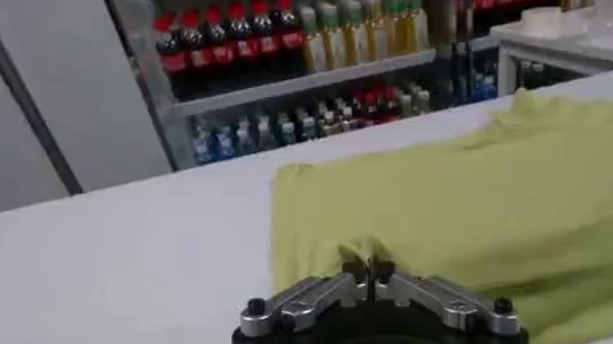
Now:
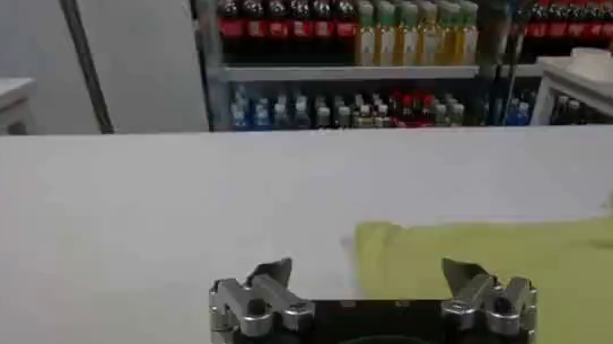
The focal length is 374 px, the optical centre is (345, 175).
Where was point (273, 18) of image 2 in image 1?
[215, 44]
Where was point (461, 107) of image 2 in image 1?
[426, 93]
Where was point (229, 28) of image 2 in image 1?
[172, 63]
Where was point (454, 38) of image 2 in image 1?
[404, 26]
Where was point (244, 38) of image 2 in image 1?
[189, 70]
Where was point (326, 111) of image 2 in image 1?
[291, 125]
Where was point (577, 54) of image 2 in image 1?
[527, 17]
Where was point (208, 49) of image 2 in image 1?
[155, 89]
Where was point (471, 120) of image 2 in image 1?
[438, 104]
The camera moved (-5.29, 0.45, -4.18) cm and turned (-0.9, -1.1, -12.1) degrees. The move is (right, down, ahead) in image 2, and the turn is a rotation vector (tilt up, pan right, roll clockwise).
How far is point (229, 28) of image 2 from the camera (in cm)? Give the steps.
Same point in image 1: (172, 63)
Lens distortion: small
With the camera's turn undone = (172, 63) rotated by (0.9, 1.1, 12.1) degrees = (207, 25)
Shift in x = 207 - 229 = -22 px
Pixels from centre = 207 - 345 = -138 px
Depth = (focal length · move right - pixels from centre · move ahead) / shift = (374 · (-5.29) - (-138) · (-4.18)) / (-22) = (-1978.46 - 576.84) / (-22) = -2555.3 / (-22) = 116.2 cm
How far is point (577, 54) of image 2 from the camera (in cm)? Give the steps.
Same point in image 1: (527, 17)
Lens distortion: small
With the camera's turn undone = (527, 17) rotated by (0.9, 1.1, 12.1) degrees = (567, 52)
Shift in x = 567 - 577 = -10 px
Pixels from centre = 567 - 345 = 222 px
Depth = (focal length · move right - pixels from centre · move ahead) / shift = (374 · (-5.29) - 222 · (-4.18)) / (-10) = (-1978.46 - (-927.96)) / (-10) = -1050.5 / (-10) = 105.0 cm
